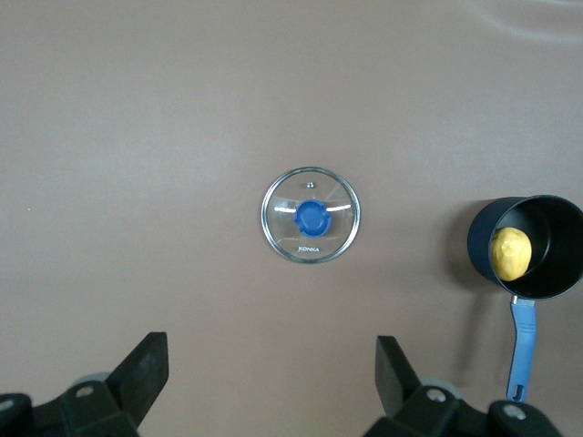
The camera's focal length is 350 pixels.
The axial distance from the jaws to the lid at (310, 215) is 0.409 metres.
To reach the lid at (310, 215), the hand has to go right.
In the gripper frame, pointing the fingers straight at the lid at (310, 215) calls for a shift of 0.035 metres to the right and 0.038 metres up.
